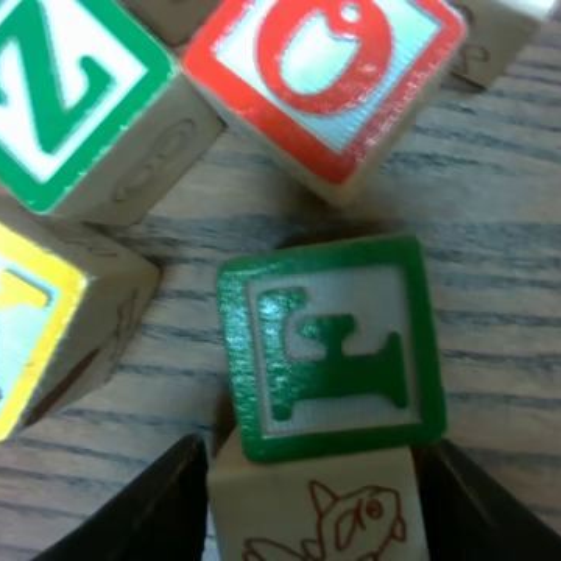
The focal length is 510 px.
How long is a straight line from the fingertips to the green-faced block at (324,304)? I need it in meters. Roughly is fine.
0.04m.
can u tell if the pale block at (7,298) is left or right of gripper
Left.
